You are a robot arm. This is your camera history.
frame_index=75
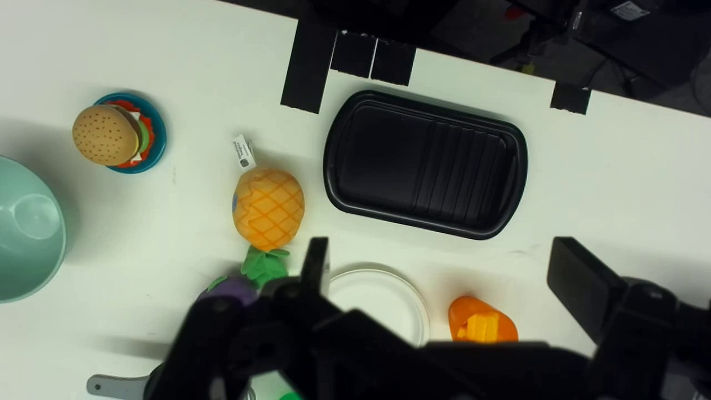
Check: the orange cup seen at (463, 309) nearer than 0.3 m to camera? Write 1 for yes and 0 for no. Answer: 0
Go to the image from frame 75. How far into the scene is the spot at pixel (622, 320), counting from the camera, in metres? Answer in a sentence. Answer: The distance between the lens and the spot at pixel (622, 320) is 0.095 m.
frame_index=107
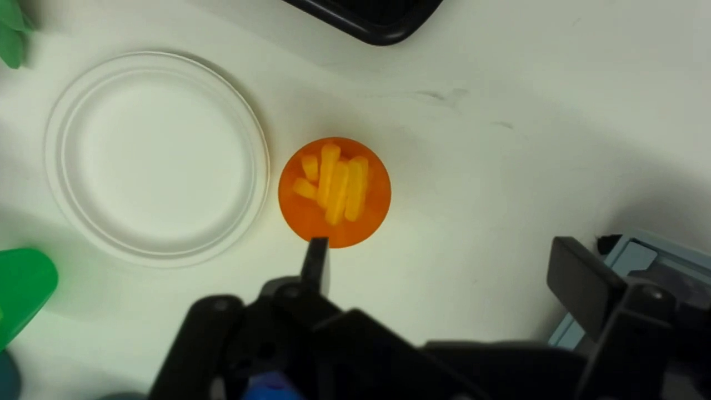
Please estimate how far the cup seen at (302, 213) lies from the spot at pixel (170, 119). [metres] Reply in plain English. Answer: Straight-line distance, the cup seen at (302, 213) to the spot at pixel (170, 119): 0.144 m.
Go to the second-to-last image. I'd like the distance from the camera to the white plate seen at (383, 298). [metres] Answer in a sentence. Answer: The distance between the lens and the white plate seen at (383, 298) is 0.563 m.
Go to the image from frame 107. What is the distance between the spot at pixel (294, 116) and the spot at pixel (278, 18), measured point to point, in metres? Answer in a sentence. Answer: The spot at pixel (278, 18) lies at a distance from the spot at pixel (294, 116) of about 0.079 m.
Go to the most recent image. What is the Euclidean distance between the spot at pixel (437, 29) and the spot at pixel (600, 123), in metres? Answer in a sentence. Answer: The distance separating the spot at pixel (437, 29) and the spot at pixel (600, 123) is roughly 0.170 m.
